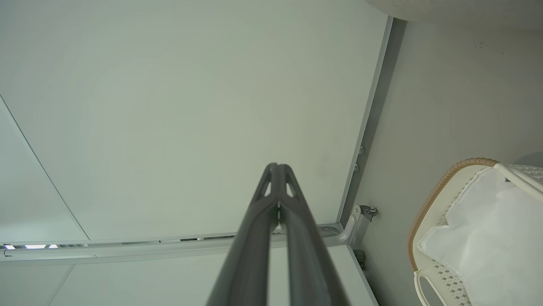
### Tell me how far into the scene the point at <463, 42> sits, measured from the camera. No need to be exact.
18 inches.

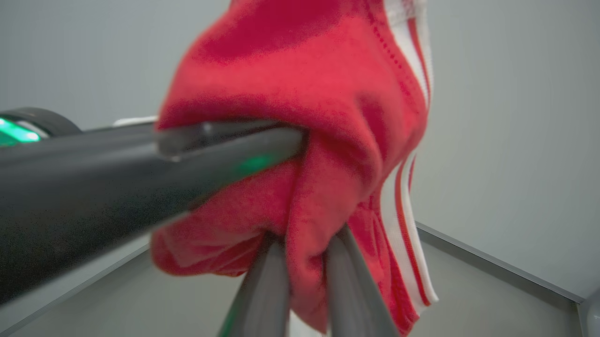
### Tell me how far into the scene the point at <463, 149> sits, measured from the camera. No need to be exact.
20 inches.

